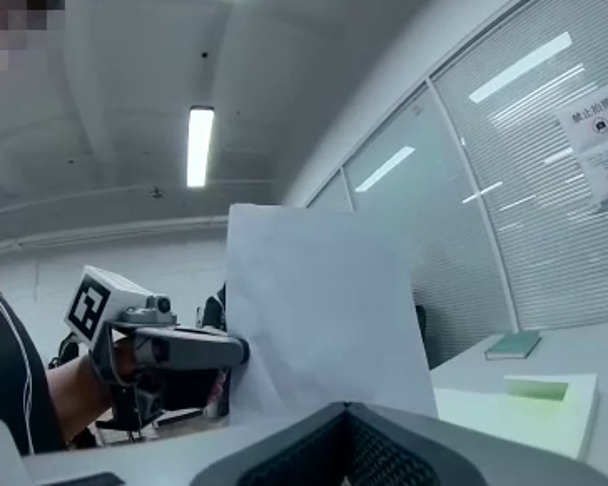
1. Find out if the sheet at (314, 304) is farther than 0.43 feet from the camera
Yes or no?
yes
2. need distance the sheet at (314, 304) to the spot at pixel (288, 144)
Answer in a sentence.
From the sheet at (314, 304) to the spot at pixel (288, 144) it is 12.6 feet.
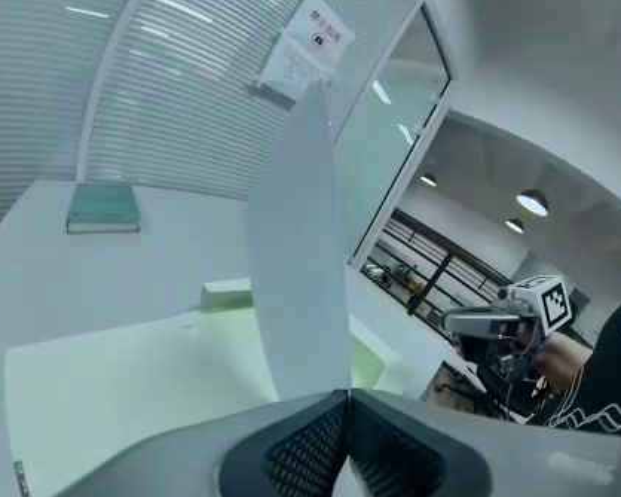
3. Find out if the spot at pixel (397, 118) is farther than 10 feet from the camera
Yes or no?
no
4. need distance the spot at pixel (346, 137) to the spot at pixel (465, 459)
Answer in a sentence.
From the spot at pixel (346, 137) to the spot at pixel (465, 459) it is 4.9 feet.
